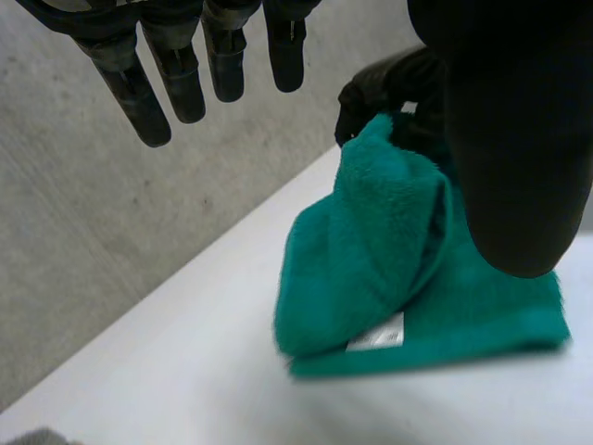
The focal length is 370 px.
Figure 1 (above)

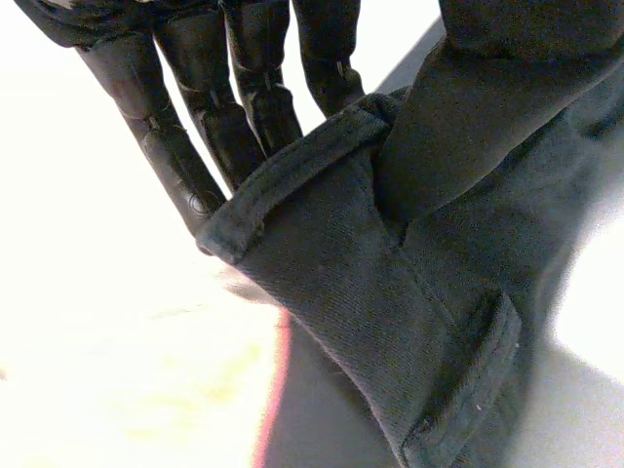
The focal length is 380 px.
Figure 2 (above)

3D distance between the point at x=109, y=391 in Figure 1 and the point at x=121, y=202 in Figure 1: 33.5 cm.
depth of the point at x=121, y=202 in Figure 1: 64.4 cm.
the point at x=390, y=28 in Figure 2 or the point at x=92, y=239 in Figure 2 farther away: The point at x=390, y=28 in Figure 2.
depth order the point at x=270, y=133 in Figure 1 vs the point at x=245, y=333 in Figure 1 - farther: The point at x=270, y=133 in Figure 1.
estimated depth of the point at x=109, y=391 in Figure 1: 42.5 cm.
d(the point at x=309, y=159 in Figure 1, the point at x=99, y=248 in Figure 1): 51.4 cm.
